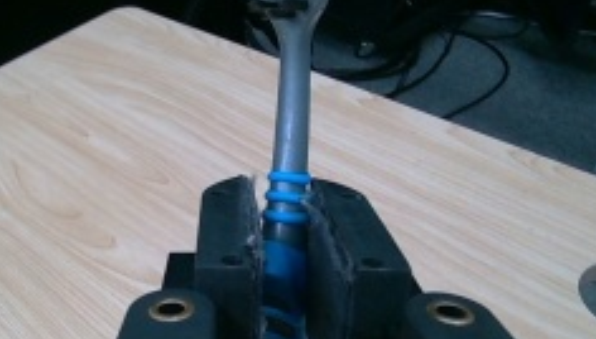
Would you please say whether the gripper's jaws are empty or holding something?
Holding something
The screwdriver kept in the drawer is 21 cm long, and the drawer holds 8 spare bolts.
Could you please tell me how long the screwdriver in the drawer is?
21 cm
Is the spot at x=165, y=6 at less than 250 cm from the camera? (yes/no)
yes
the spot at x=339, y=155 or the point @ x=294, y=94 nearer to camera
point @ x=294, y=94
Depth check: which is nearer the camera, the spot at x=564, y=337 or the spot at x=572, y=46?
spot at x=564, y=337
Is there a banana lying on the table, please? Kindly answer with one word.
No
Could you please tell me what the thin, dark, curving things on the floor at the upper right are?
They are dark cables lying on the floor.
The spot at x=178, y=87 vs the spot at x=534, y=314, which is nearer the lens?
spot at x=534, y=314
